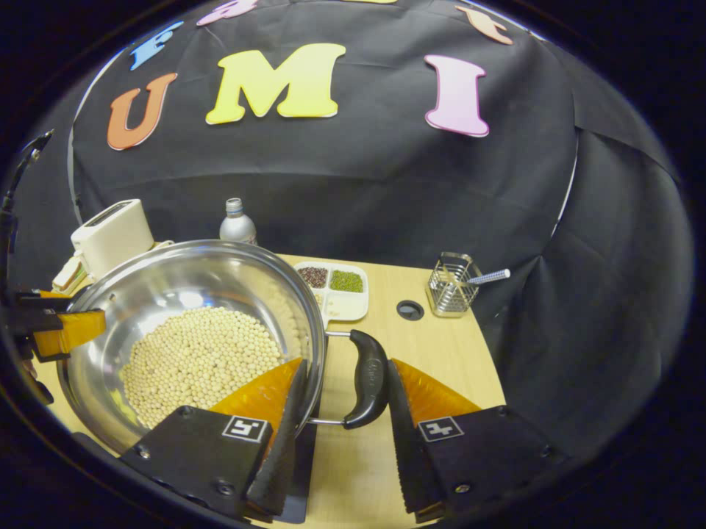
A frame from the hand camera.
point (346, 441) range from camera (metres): 0.203
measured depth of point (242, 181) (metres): 0.557
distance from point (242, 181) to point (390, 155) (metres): 0.396
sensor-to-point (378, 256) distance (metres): 0.684
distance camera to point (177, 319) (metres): 0.203
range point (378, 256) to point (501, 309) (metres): 0.552
